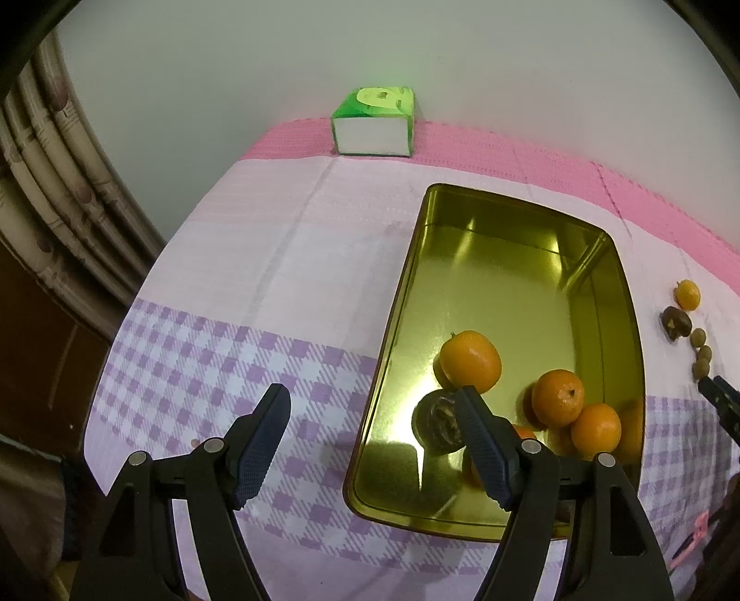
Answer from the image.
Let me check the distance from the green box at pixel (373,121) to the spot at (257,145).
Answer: 21.2 cm
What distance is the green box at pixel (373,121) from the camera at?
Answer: 28.0 cm
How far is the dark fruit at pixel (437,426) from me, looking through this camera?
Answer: 14.7 cm
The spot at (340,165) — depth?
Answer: 31.3 cm
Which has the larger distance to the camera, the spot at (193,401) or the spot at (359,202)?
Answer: the spot at (359,202)
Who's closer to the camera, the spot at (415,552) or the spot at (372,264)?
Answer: the spot at (415,552)
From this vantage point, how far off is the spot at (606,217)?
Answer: 25.8 cm
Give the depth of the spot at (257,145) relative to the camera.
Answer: 37.3 cm
